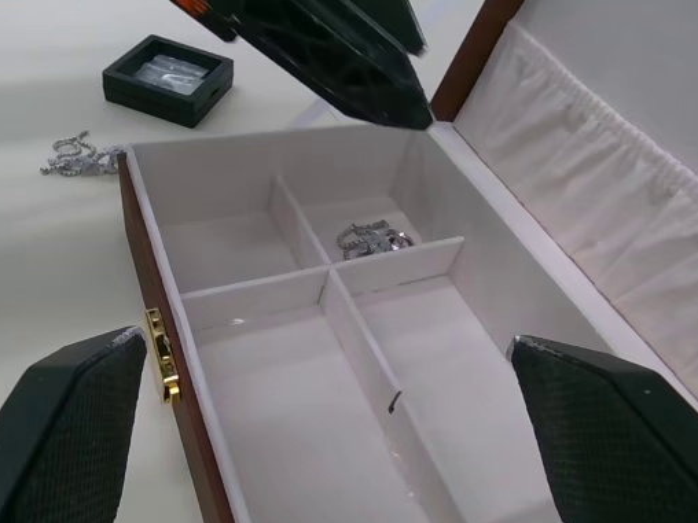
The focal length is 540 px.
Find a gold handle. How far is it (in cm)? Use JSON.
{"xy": [166, 375], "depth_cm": 18.8}
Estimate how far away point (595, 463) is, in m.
0.077
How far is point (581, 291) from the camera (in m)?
0.232
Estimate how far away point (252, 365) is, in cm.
24.2
